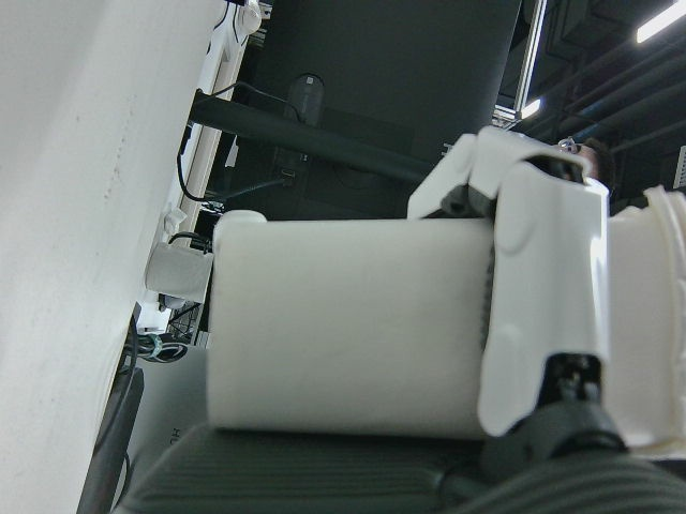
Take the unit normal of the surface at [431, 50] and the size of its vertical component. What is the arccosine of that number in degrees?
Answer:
85
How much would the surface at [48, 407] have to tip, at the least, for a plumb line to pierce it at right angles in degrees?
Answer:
0
